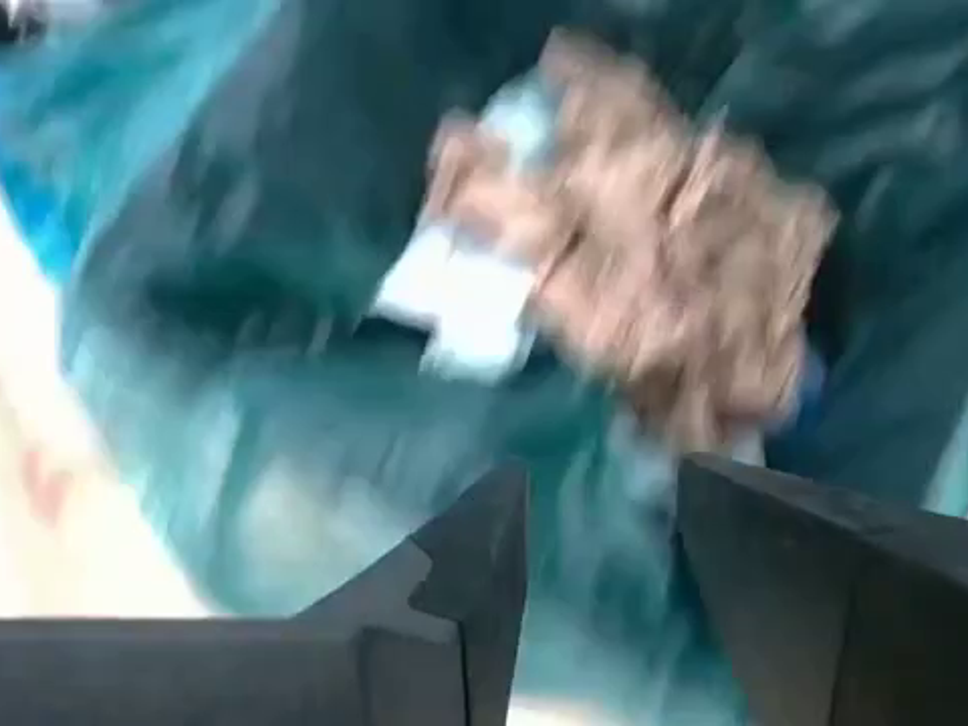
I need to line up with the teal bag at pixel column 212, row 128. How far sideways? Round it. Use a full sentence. I need to move sideways to line up with the teal bag at pixel column 212, row 128, and the move is 10 cm left.
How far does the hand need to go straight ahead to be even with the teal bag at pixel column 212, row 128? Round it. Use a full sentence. The forward offset of the teal bag at pixel column 212, row 128 from the gripper's fingertips along the gripper's pointing direction is 9 cm.
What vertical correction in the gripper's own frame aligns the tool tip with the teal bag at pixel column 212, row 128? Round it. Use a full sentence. In the end effector's frame, the vertical correction needed to align with the teal bag at pixel column 212, row 128 is 5 cm up.
